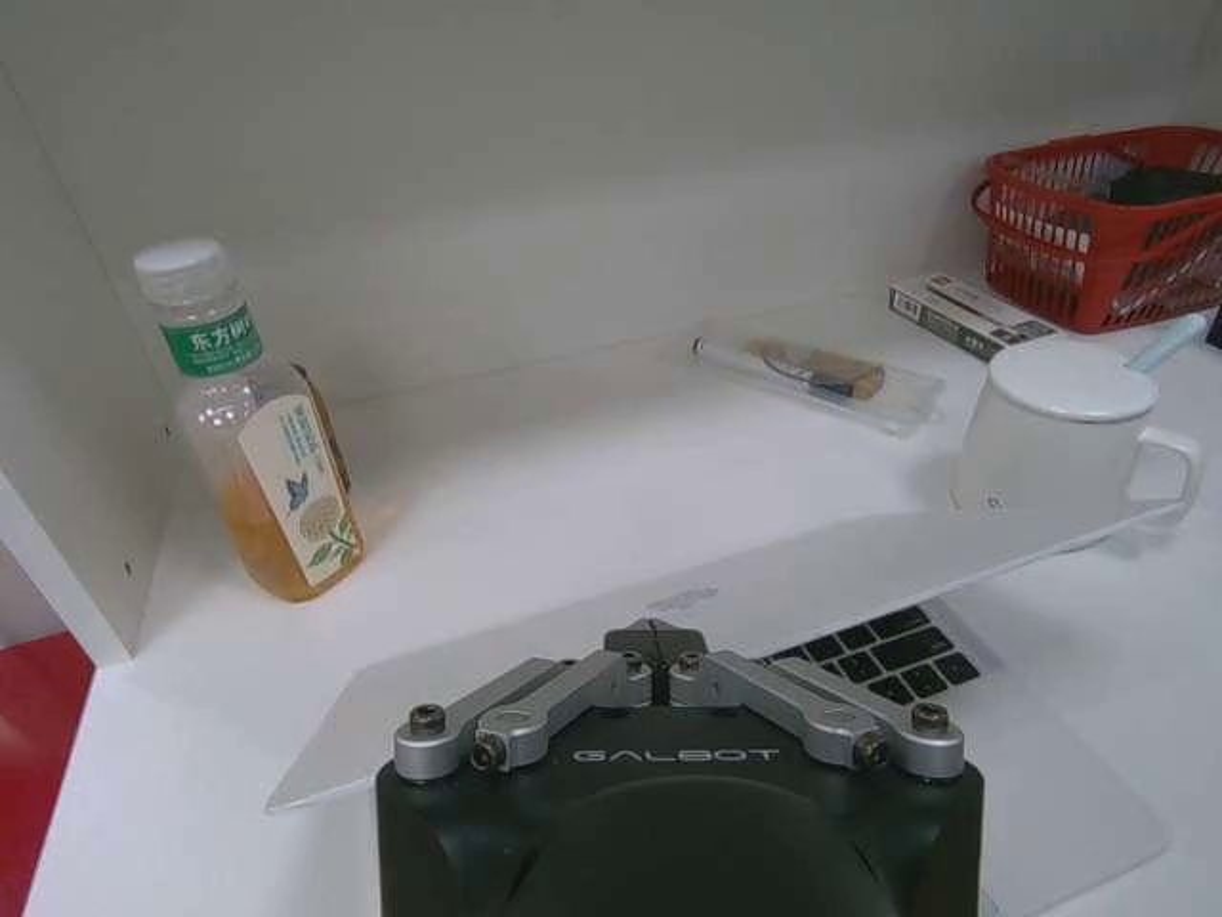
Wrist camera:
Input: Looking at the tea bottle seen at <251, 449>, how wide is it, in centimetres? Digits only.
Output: 6.6
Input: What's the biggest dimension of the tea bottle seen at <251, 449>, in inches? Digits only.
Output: 8.0
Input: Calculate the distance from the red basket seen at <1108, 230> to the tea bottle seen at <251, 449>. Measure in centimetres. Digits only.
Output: 62.1
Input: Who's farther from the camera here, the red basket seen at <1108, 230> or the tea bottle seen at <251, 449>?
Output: red basket
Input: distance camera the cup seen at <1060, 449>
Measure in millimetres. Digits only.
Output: 398
